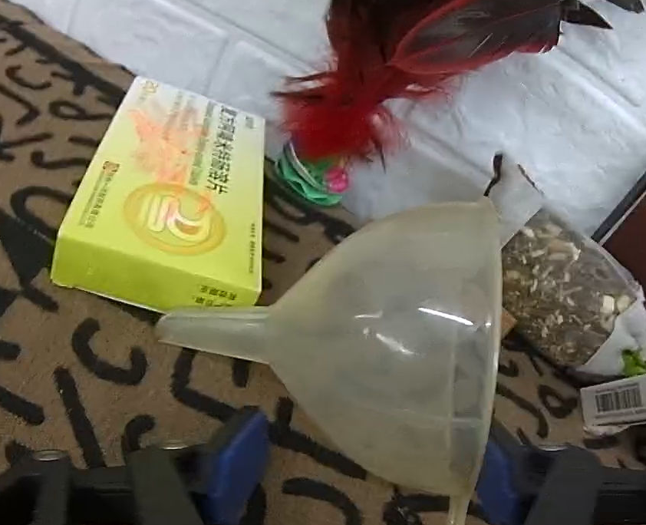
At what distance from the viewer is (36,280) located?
165 millimetres

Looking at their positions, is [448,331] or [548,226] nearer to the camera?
[448,331]

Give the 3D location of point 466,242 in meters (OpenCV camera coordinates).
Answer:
(0.035, -0.005, 0.136)

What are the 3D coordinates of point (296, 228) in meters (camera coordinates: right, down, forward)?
(-0.011, -0.015, 0.249)

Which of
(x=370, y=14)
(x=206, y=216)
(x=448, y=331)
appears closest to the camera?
(x=448, y=331)

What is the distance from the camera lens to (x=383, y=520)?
0.158 metres

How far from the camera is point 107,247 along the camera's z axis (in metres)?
0.162

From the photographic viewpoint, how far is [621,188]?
0.852 feet

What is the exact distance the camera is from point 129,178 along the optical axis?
18.9 cm

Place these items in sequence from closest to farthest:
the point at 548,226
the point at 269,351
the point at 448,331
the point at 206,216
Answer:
the point at 448,331
the point at 269,351
the point at 206,216
the point at 548,226

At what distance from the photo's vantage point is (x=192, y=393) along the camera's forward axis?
0.534ft

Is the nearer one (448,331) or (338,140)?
(448,331)

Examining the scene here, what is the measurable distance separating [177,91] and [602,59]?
19.8 cm

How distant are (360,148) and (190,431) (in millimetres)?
165

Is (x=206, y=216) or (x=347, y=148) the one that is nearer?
(x=206, y=216)

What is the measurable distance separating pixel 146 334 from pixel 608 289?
201mm

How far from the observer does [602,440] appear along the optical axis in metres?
0.229

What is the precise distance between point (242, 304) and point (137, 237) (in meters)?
0.039

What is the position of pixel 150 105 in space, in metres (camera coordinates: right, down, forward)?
(-0.073, -0.066, 0.229)

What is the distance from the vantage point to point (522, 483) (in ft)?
0.311

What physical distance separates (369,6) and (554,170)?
12.4 centimetres

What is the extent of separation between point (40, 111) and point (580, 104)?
0.821 ft

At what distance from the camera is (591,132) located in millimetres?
254
